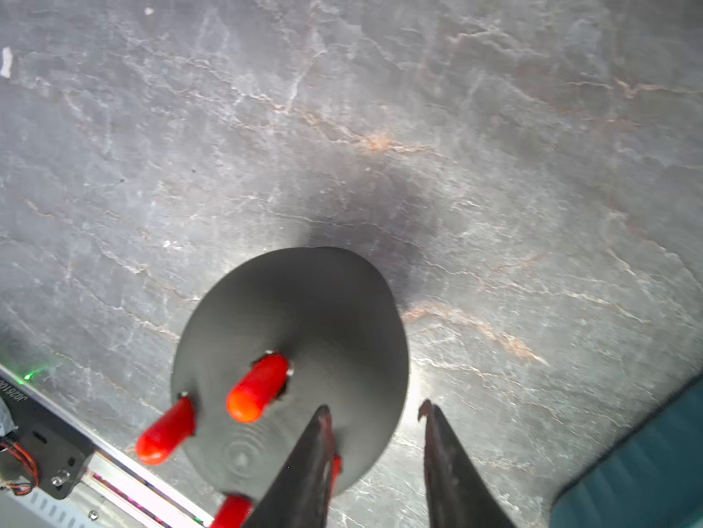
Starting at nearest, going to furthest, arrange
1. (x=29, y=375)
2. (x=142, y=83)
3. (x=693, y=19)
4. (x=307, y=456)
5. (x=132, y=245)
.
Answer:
(x=307, y=456) < (x=693, y=19) < (x=142, y=83) < (x=132, y=245) < (x=29, y=375)

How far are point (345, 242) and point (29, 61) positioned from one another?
0.824ft

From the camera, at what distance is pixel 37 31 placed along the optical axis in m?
0.217

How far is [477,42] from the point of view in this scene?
0.167 meters

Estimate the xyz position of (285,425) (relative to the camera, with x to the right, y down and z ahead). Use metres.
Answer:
(-0.023, 0.055, 0.112)

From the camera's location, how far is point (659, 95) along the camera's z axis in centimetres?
15.5

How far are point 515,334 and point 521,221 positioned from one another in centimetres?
7.4

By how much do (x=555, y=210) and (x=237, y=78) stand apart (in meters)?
0.221

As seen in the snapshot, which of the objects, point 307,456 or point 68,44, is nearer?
point 307,456

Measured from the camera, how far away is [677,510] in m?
0.156

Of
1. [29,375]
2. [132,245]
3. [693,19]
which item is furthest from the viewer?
[29,375]

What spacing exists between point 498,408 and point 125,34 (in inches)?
14.00

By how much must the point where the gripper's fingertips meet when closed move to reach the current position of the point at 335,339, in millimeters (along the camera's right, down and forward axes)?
(-14, -21, 22)

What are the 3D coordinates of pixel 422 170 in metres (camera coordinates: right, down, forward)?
(0.047, -0.057, 0.189)

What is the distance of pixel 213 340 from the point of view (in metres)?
0.121

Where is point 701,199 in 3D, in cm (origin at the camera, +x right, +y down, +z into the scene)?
(21.3, -3.7, 16.2)

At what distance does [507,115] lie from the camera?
0.172 m

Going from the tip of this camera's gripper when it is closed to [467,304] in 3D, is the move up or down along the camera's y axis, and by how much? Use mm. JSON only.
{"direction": "up", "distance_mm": 22}

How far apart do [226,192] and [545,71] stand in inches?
8.59

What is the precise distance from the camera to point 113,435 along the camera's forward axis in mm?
292

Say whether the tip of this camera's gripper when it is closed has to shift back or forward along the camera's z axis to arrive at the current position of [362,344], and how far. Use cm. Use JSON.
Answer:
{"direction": "forward", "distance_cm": 2.8}

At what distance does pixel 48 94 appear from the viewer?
0.226m

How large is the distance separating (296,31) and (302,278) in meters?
0.153

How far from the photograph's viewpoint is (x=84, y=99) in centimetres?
22.2

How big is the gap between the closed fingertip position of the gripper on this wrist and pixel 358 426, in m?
0.028
